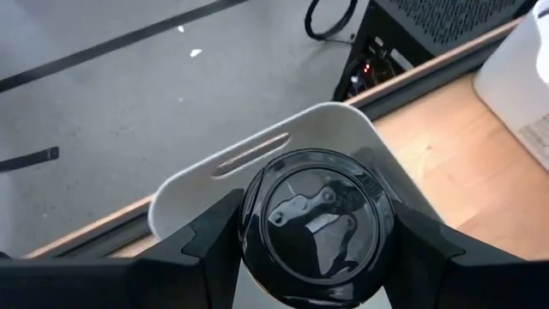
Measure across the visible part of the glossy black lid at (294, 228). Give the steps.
True span ≈ 4.2 cm
Edge pixels: (239, 228), (392, 228)
Span in the image = 392 - 239 = 153 px
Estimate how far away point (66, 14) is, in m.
1.396
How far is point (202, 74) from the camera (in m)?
1.260
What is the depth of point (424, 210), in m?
0.147
